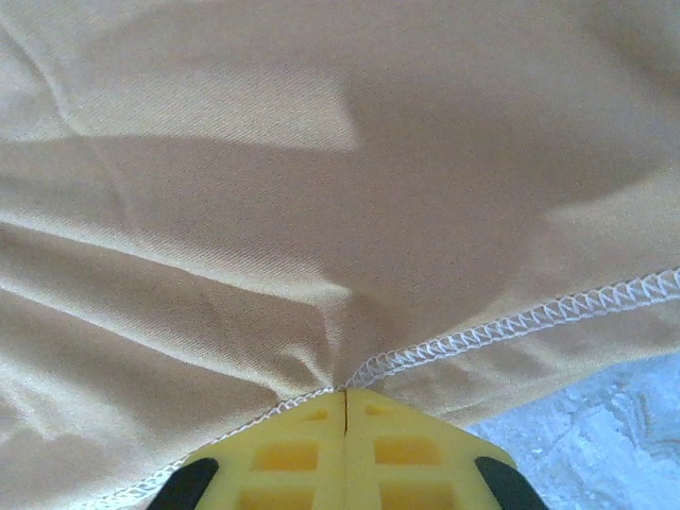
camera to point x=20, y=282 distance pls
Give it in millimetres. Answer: 91 millimetres
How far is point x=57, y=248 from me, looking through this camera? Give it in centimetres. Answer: 9.2 centimetres
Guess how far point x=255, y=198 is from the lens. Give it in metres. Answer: 0.088 metres
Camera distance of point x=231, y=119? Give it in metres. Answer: 0.083 metres
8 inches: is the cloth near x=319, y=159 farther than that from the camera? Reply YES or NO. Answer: NO
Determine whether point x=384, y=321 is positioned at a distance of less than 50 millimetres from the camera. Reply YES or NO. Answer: NO
